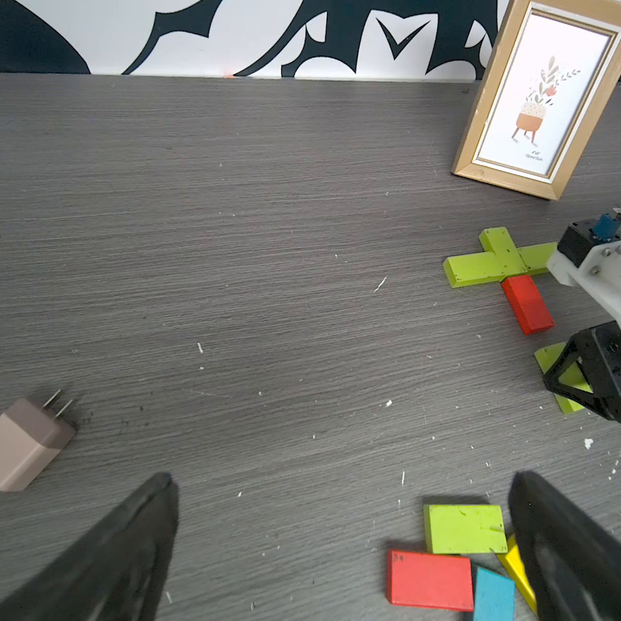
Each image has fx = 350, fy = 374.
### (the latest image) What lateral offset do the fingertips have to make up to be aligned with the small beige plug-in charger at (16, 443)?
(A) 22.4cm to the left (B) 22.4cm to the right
A

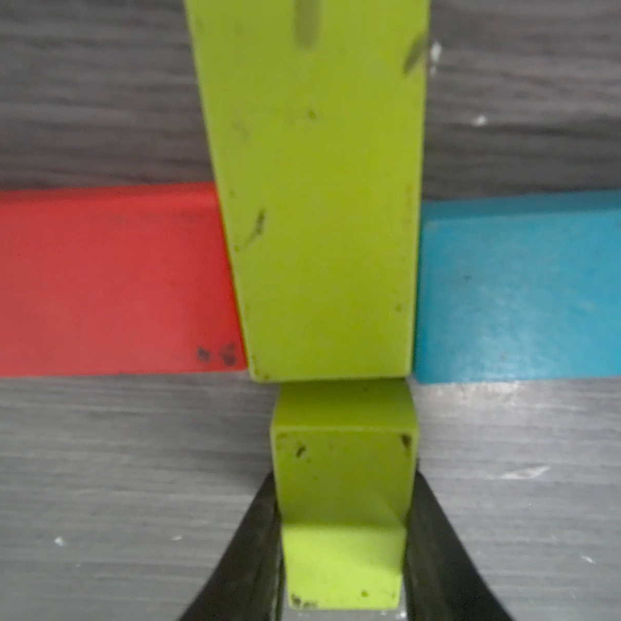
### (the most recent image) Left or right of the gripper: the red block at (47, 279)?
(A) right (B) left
B

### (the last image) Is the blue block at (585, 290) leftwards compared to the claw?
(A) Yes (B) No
B

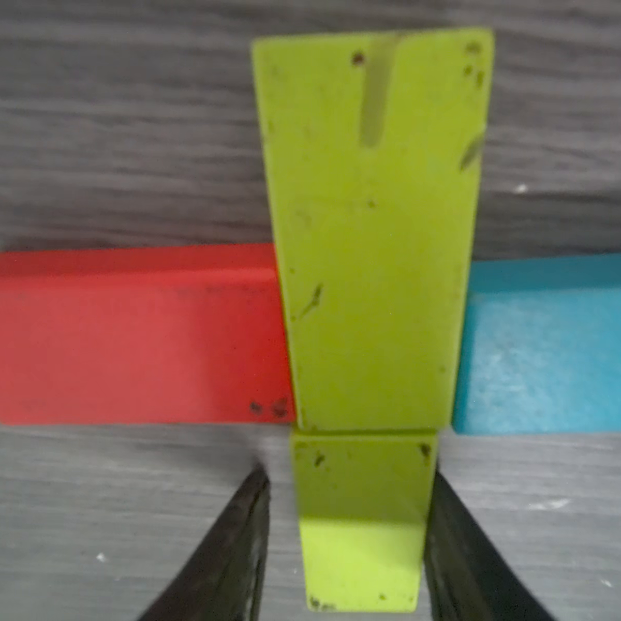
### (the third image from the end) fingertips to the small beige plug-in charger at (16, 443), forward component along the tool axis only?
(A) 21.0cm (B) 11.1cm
B

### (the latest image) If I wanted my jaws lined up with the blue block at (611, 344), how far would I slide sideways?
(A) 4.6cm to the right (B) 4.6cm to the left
A

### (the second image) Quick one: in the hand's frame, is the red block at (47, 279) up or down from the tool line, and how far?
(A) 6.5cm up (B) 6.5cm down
A

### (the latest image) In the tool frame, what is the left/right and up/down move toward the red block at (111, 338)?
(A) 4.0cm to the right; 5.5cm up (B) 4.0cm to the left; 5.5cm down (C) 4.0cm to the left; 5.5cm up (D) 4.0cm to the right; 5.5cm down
C

